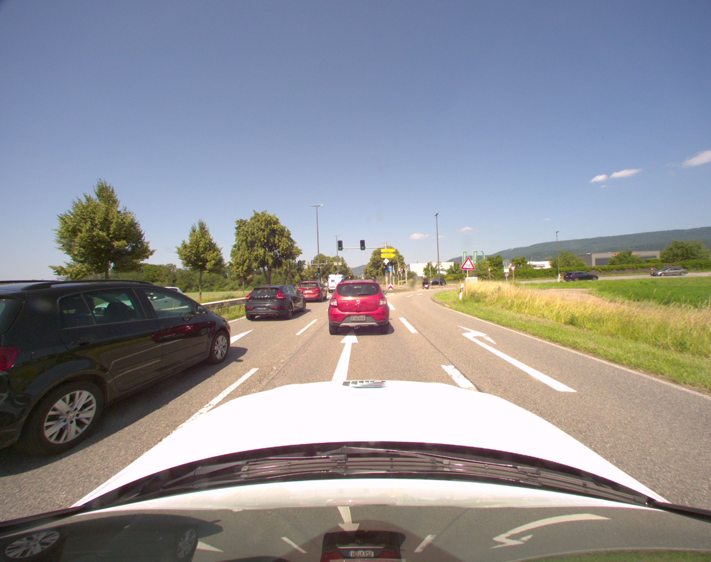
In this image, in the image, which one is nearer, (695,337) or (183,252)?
(695,337)

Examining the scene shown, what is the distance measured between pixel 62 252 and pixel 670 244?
99.4 metres

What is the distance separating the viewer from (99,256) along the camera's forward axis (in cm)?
2137

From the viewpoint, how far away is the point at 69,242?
67.8 feet

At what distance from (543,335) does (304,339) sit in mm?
6060

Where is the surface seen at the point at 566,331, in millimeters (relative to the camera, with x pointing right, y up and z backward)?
(5558, -1381, -7195)

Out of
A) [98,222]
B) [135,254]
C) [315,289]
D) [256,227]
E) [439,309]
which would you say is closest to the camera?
[439,309]

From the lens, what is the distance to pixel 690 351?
540 cm

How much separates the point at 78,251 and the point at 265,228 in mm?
34134

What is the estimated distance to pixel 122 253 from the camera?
23.5 metres

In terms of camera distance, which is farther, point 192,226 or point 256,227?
point 256,227

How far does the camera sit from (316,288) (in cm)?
1870

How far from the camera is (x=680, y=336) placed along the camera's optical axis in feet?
19.0

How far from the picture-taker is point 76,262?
21651 millimetres

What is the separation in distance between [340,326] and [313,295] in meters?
11.4

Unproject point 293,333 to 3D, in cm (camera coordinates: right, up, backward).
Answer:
(-198, -156, -784)

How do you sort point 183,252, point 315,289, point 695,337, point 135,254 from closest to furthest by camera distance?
1. point 695,337
2. point 315,289
3. point 135,254
4. point 183,252

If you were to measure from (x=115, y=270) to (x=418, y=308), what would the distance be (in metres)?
25.1

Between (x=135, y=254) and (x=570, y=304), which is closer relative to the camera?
(x=570, y=304)

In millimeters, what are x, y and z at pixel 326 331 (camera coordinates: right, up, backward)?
(-1066, -1574, -8204)

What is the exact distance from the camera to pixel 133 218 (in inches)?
917

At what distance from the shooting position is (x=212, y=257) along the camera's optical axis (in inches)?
1296

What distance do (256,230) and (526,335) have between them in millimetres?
53530
